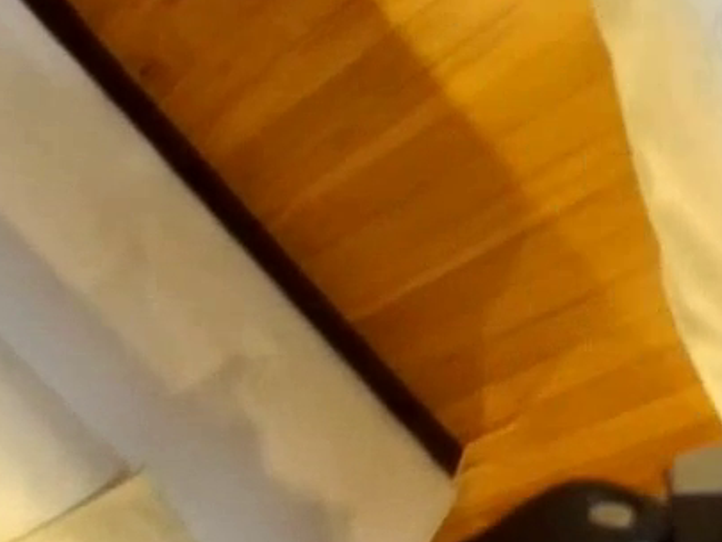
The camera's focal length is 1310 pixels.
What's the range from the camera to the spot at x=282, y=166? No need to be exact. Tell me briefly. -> Approximately 2.0 m.
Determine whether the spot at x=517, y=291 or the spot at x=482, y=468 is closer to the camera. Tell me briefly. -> The nearer one is the spot at x=517, y=291.
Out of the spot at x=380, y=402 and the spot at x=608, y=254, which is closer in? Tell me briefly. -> That would be the spot at x=608, y=254.
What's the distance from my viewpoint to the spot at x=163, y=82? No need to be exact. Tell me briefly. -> Estimated at 2.1 m.
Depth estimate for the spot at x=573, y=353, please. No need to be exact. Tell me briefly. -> Roughly 2.0 m.
